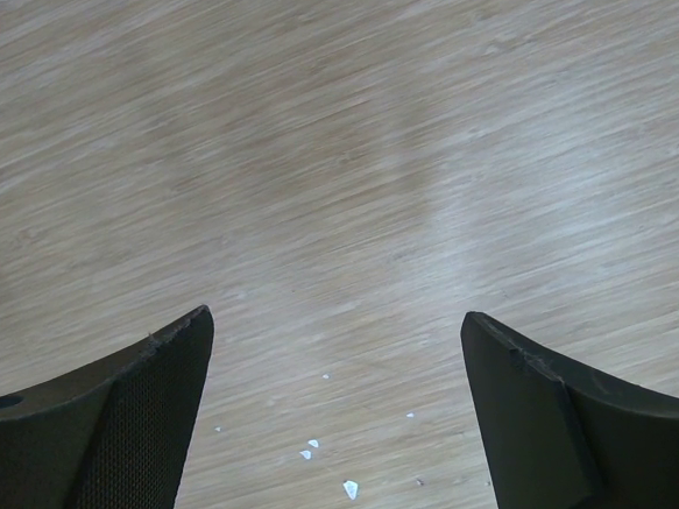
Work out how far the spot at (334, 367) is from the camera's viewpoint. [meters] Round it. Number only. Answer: 0.28
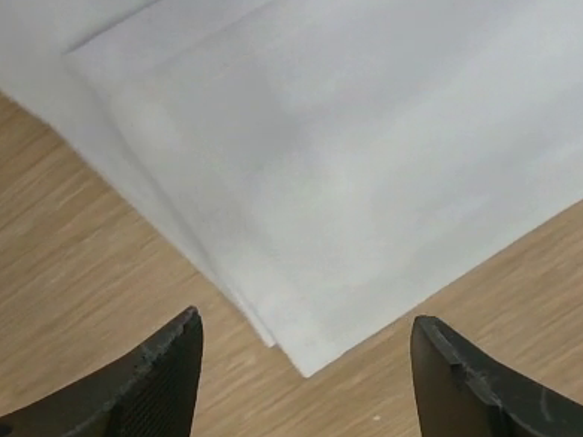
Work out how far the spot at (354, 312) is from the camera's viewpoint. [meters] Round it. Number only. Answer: 0.25
